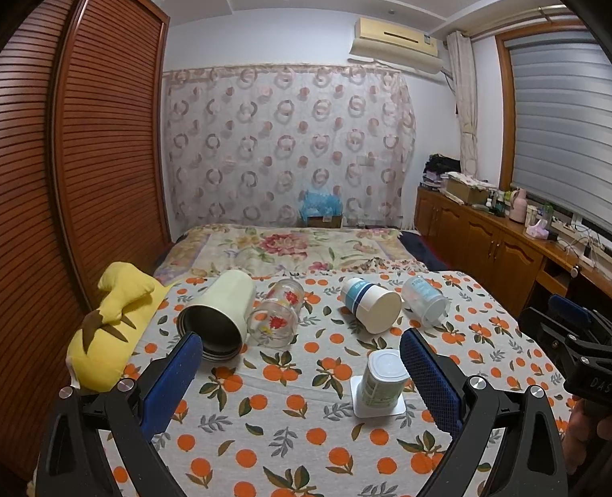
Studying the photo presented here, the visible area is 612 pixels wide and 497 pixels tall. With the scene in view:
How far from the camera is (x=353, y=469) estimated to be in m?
0.16

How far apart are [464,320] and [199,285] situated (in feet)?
1.70

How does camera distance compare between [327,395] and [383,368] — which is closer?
[383,368]

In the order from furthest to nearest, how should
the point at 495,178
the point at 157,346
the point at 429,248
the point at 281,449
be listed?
the point at 495,178
the point at 429,248
the point at 157,346
the point at 281,449

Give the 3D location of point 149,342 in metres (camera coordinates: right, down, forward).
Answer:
(-0.240, 0.140, 0.302)

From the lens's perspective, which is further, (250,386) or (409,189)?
(409,189)

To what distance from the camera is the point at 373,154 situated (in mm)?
2096

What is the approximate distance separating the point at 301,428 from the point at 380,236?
56.59 inches

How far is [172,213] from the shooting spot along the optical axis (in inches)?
84.89

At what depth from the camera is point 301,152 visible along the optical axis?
208.4 centimetres

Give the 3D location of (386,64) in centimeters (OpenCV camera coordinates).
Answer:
(76.5, -175.4, 175.5)

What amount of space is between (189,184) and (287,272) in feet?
5.21

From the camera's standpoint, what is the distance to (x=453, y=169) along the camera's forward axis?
189.9 cm

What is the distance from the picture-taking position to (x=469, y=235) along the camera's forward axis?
151.9 cm

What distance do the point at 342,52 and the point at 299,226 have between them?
1.75 m

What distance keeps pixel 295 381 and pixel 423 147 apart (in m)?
2.46

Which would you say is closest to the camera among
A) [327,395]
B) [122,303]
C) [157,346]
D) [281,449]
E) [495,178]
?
[281,449]

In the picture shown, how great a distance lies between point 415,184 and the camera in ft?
7.38

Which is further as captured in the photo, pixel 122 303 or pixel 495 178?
pixel 495 178

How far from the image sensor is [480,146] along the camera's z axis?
1.70 metres

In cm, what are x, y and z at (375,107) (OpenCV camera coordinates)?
(63.2, -129.7, 192.3)

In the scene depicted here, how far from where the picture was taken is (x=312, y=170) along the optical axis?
2.16 metres

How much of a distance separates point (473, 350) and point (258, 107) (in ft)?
7.28
